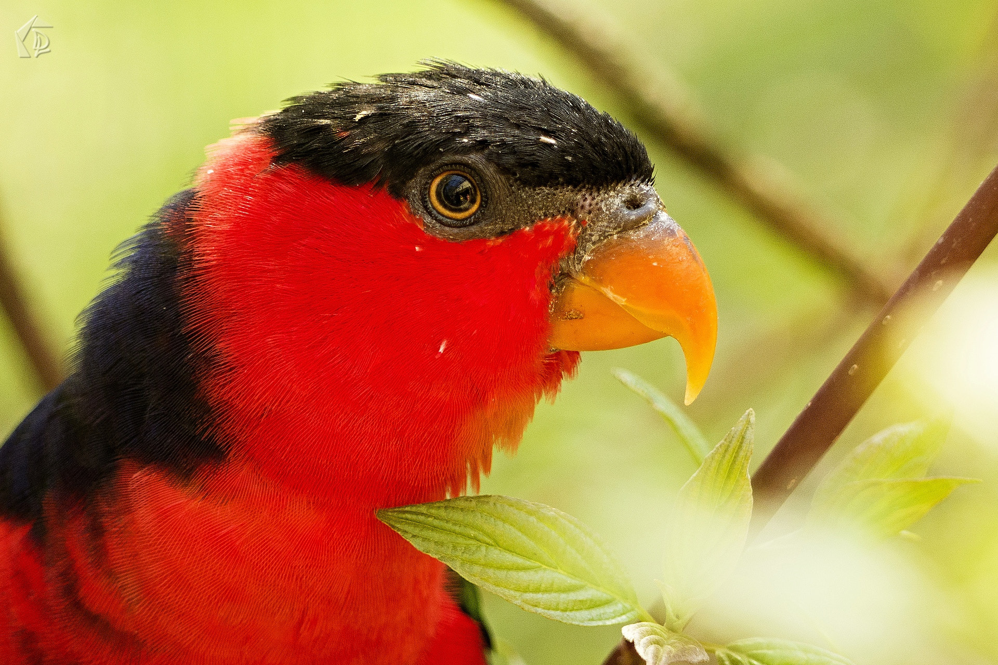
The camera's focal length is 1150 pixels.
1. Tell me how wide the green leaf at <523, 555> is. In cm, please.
1.0 centimetres
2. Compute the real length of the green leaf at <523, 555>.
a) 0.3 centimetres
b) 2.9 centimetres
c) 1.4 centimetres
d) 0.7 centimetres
b
